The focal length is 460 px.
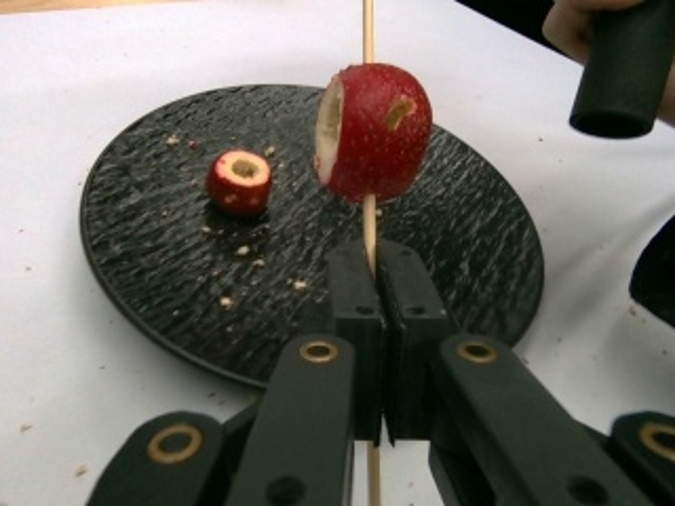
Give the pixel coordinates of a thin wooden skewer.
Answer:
(365, 32)

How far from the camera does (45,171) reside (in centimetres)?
22.3

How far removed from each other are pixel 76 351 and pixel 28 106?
0.175 m

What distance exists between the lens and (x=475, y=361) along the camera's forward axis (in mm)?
68

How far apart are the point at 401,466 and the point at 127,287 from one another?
0.373ft

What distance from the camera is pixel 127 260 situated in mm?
170

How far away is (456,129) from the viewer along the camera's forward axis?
1.088 feet

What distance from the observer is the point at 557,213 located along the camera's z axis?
0.280 metres

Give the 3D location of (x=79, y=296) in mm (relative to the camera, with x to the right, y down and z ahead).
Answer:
(-103, 17, 178)

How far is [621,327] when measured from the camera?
223 millimetres

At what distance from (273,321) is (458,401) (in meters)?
0.116

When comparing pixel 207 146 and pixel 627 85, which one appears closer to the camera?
pixel 627 85

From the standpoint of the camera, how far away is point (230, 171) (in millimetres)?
203

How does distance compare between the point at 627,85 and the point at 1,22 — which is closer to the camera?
the point at 627,85

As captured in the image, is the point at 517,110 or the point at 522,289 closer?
the point at 522,289

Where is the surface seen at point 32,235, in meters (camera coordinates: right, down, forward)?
(-0.133, -0.008, 0.194)

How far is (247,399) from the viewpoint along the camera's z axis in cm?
16.2

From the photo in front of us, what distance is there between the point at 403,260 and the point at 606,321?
0.577 feet
